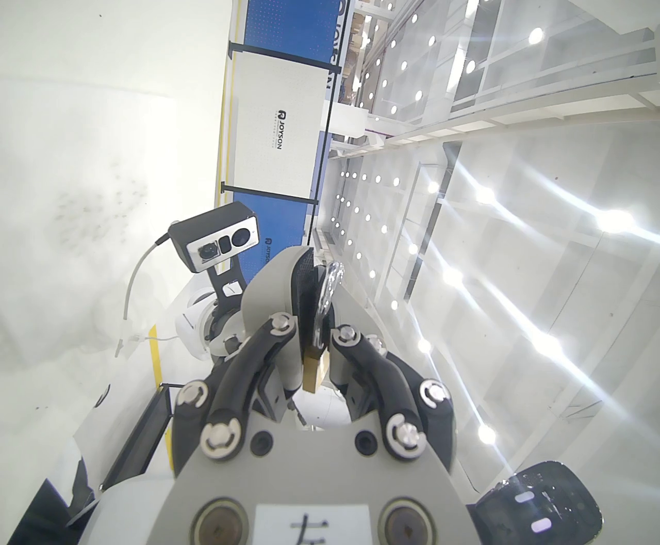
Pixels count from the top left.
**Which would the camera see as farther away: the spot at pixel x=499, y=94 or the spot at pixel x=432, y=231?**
The spot at pixel x=432, y=231 is further.

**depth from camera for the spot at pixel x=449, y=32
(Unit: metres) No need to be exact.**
Somewhere near 6.6 m.

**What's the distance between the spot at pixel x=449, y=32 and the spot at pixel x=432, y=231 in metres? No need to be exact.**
I get 5.8 m.

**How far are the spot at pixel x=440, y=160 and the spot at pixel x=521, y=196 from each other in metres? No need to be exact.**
Looks like 2.8 m.

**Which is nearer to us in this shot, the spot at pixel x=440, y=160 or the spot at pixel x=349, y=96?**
The spot at pixel x=440, y=160 is closer to the camera.

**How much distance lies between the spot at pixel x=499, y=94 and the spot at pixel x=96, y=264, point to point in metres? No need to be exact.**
Estimated: 7.8 m.

